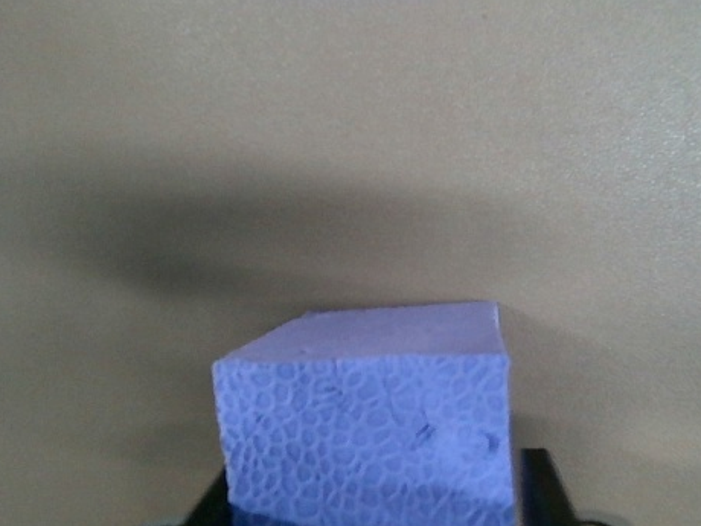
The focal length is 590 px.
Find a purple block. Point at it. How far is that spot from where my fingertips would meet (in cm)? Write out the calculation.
Where the fingertips would meet: at (393, 470), depth ≈ 16.4 cm
Purple block: at (364, 416), depth ≈ 11.5 cm
Forward = object depth - fingertip depth = 11.5 - 16.4 = -4.9 cm
Right of the fingertips ≈ -0.2 cm
Down from the fingertips ≈ -2.8 cm
Total distance = sqrt(forward^2 + right^2 + down^2) = sqrt((-4.9)^2 + (-0.2)^2 + (-2.8)^2) = 5.6 cm
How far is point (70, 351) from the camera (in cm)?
18.5
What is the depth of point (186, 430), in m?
0.185
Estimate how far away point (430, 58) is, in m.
0.164
